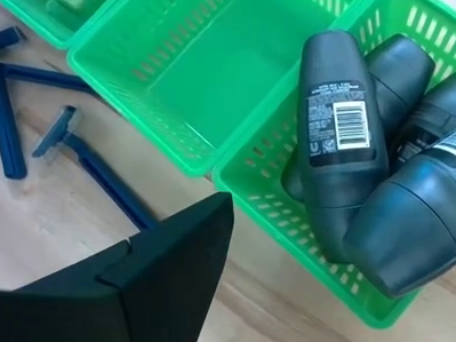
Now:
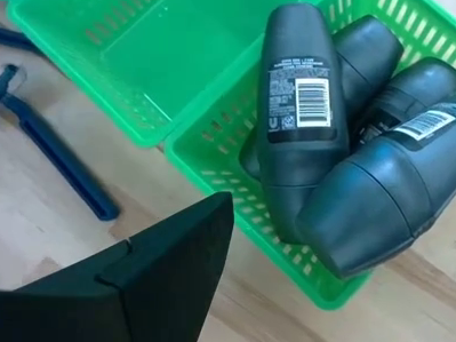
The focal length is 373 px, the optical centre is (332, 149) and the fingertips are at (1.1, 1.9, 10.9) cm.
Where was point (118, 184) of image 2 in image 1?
[168, 212]
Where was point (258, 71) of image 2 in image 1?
[296, 97]
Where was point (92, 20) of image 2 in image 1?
[138, 59]
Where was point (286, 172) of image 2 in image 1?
[329, 193]
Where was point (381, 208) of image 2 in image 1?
[426, 226]
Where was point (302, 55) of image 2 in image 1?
[338, 80]
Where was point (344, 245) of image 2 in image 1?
[392, 263]
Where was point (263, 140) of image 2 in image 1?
[305, 164]
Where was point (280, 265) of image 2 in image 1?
[328, 285]
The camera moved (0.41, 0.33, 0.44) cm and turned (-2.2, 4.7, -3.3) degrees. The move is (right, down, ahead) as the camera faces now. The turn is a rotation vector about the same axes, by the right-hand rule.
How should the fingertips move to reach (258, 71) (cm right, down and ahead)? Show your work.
Match in image 1: (296, 97)
Lens distortion: small
Without the rotation = (296, 97) rotated by (2.2, -4.7, 3.3) degrees = (268, 79)
Disparity in x = 268 − 258 = 10 px
Pixels from centre = 268 − 332 = -64 px
Depth = (focal length × move right − pixels from centre × move ahead) ÷ disparity = (373 × 0.41 − (-64) × 0.44) ÷ 10 = (152.93 − (-28.16)) ÷ 10 = 181.09 ÷ 10 = 18.1 cm
Right of the camera = (x − centre x) × depth ÷ focal length = (258 − 332) × 18.1 ÷ 373 = -3.6 cm
Down from the camera = (y − centre y) × depth ÷ focal length = (71 − 149) × 18.1 ÷ 373 = -3.8 cm
Offset = (right, down, depth) − fingertips = (-3.6, -3.8, 18.1) − (1.1, 1.9, 10.9) = (-4.7, -5.7, 7.2) cm
Between the fingers? no
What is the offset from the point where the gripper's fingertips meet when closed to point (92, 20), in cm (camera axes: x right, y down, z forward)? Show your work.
Match in image 1: (138, 59)
Lens distortion: small
Without the rotation = (138, 59) rotated by (2.2, -4.7, 3.3) degrees = (101, 26)
Disparity in x = 101 − 92 = 9 px, too small to triangulate
Depth by eye ≈ 22.4 cm
Right of the camera ≈ -14.6 cm
Down from the camera ≈ -7.9 cm
Offset = (right, down, depth) − fingertips = (-14.6, -7.9, 22.4) − (1.1, 1.9, 10.9) = (-15.7, -9.8, 11.5) cm
Between the fingers? no
